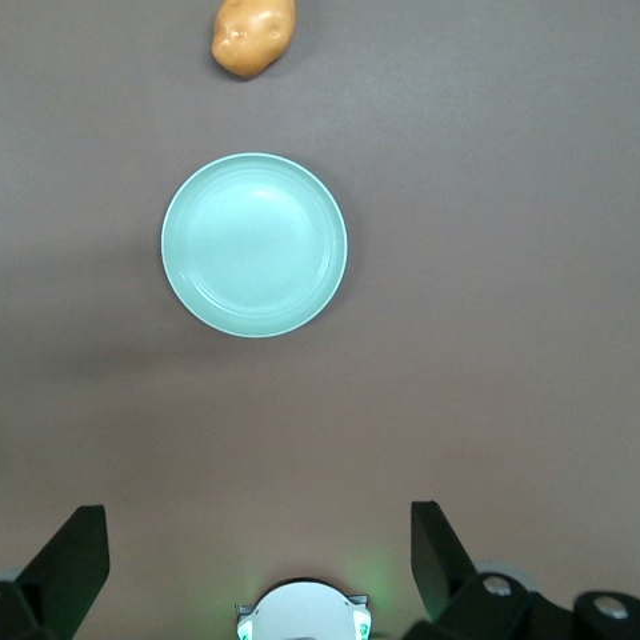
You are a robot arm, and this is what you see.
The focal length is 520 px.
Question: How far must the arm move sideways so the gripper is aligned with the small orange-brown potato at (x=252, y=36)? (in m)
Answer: left: 0.032

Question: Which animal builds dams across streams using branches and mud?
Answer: Beavers build dams across streams using branches and mud.

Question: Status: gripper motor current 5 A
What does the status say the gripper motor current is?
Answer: The gripper motor current is 5 A.

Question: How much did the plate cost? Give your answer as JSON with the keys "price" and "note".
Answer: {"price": null, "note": "The photo can't show what the plate cost."}

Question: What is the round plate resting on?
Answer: The plate is resting on a plain grey-brown surface.

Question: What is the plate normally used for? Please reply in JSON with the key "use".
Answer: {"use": "serving or holding food"}

